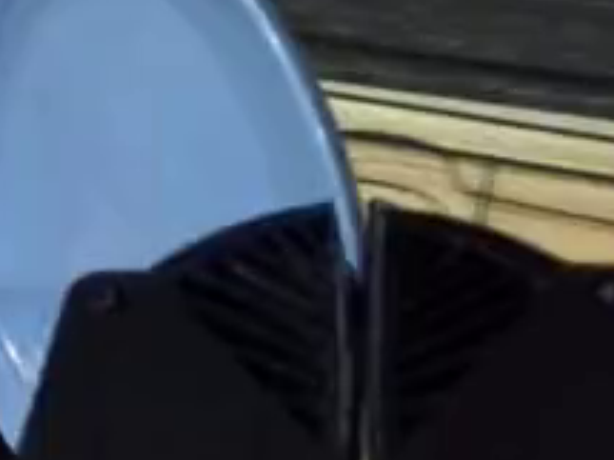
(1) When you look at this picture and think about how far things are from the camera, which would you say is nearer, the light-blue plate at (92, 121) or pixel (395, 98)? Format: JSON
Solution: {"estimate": "light-blue plate at (92, 121)"}
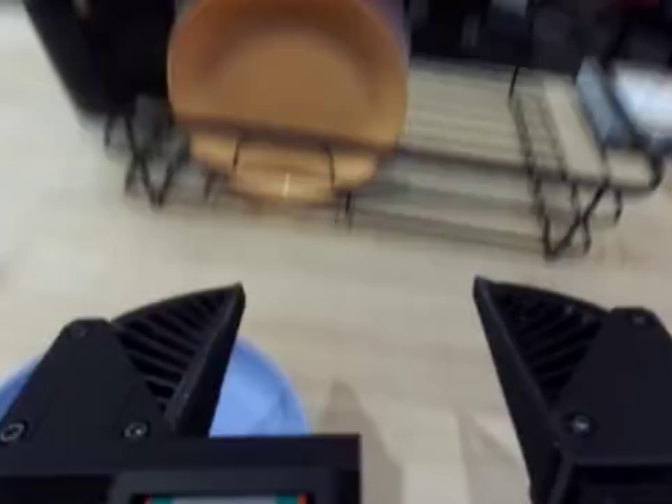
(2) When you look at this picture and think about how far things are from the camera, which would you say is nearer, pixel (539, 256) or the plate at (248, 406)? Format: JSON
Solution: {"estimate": "plate at (248, 406)"}
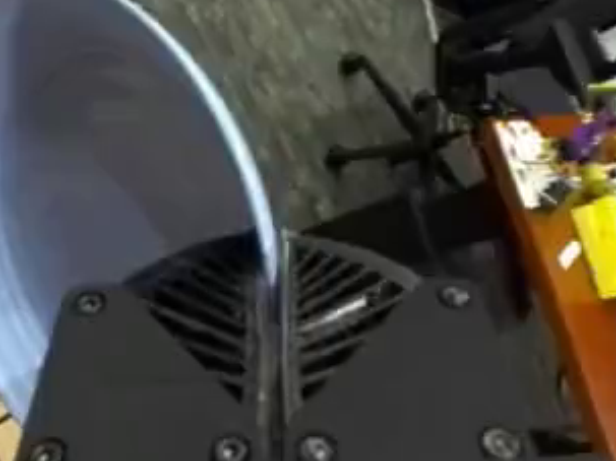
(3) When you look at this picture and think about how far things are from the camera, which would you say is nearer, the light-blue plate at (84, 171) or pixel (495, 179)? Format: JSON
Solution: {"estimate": "light-blue plate at (84, 171)"}
